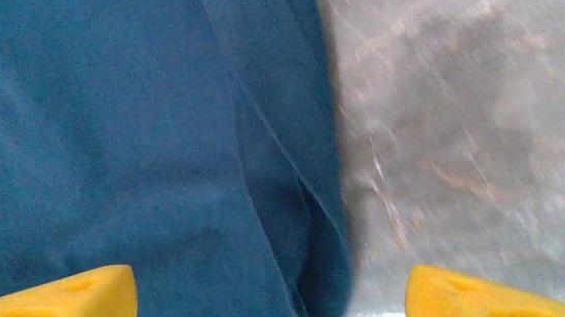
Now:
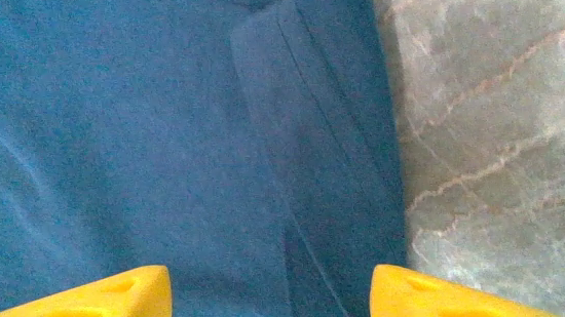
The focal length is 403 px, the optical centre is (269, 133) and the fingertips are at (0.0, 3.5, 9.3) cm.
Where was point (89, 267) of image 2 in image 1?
[68, 180]
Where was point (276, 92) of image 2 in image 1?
out of view
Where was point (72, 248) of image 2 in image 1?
[51, 163]
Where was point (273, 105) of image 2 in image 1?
[225, 4]
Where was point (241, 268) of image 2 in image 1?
[202, 155]
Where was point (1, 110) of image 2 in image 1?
out of view
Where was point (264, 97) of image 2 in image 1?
out of view
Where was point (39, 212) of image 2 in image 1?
[18, 132]
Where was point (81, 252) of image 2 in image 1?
[60, 165]
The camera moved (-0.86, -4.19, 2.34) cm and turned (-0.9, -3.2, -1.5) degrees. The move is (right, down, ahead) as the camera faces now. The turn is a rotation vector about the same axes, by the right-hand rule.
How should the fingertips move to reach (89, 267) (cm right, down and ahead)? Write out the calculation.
Match in image 1: (68, 180)
Lens distortion: small
Without the rotation = (68, 180) rotated by (0.9, 3.2, 1.5) degrees = (95, 168)
Parallax in y = 168 - 267 = -99 px
Pixels from centre = 168 - 133 = 35 px
Depth = (focal length * move down - pixels from centre * move ahead) / parallax = (403 * (-4.19) - 35 * 2.34) / (-99) = (-1688.57 - 81.9) / (-99) = -1770.47 / (-99) = 17.9 cm
Right of the camera = (x - centre x) * depth / focal length = (89 - 269) * 17.9 / 403 = -8.0 cm
Down from the camera = (y - centre y) * depth / focal length = (267 - 133) * 17.9 / 403 = 6.0 cm
From the fingertips = (right, down, depth) - fingertips = (-8.0, 6.0, 17.9) - (0.0, 3.5, 9.3) = (-8.0, 2.5, 8.6) cm
Would closing now pinch that exact spot? no
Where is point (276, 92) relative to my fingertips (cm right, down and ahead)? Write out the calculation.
Match in image 1: out of view, so can't triangulate
Depth by eye ~ 12.0 cm
Right of the camera = (x - centre x) * depth / focal length = (276 - 269) * 12.0 / 403 = 0.2 cm
Down from the camera = (y - centre y) * depth / focal length = (92 - 133) * 12.0 / 403 = -1.2 cm
From the fingertips = (right, down, depth) - fingertips = (0.2, -1.2, 12.0) - (0.0, 3.5, 9.3) = (0.2, -4.7, 2.7) cm
Would closing now pinch that exact spot? no
